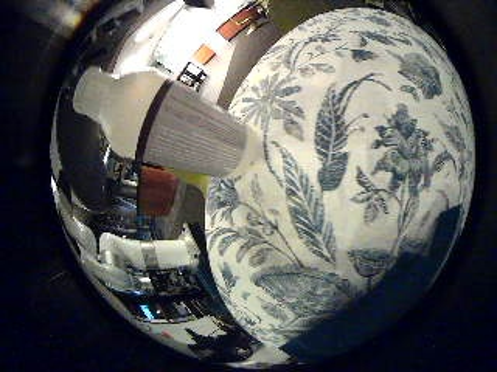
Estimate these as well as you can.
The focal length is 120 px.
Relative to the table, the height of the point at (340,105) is 0.0 inches.
